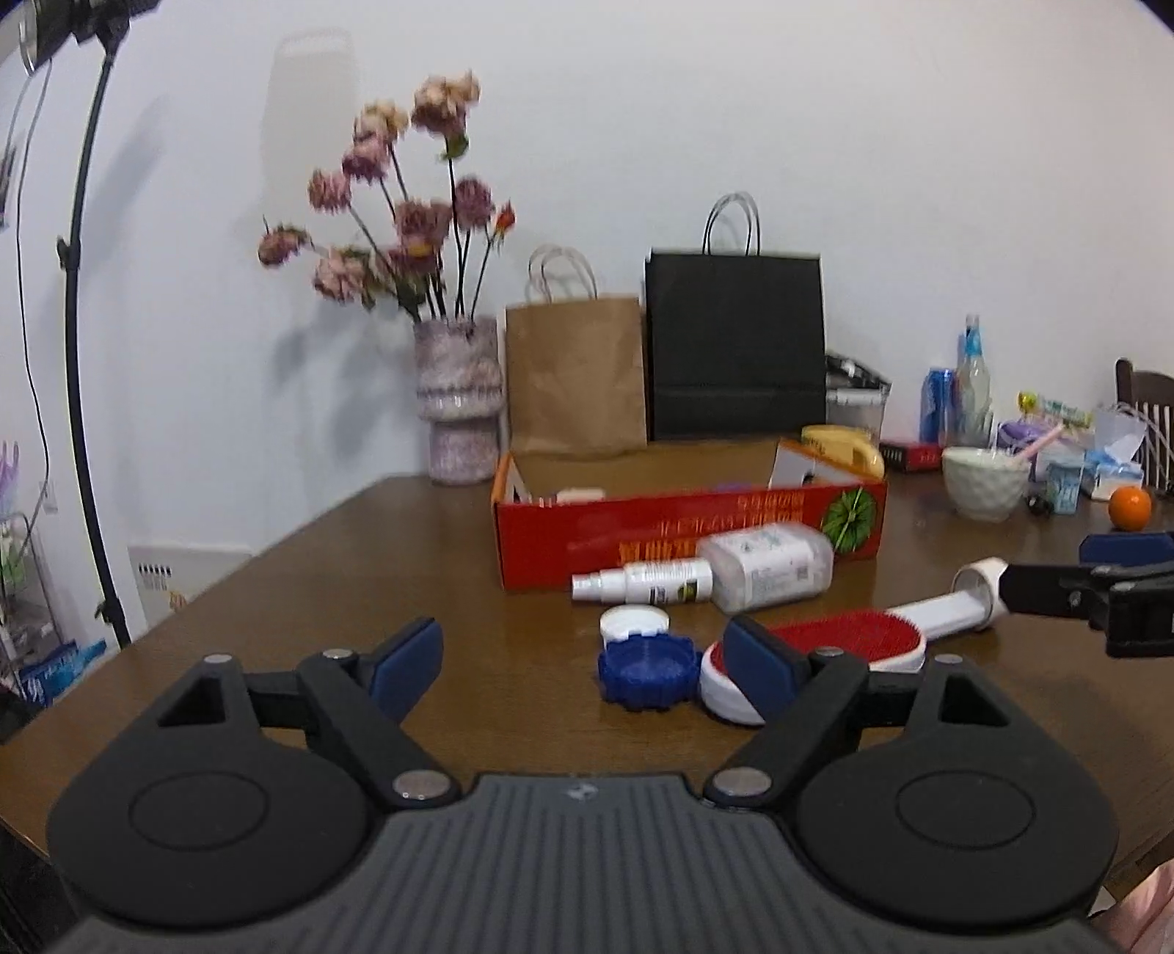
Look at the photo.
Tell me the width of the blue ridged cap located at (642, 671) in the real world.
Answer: 5.0 cm.
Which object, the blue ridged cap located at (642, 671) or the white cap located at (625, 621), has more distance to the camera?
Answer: The white cap.
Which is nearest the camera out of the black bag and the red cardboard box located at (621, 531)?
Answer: The red cardboard box.
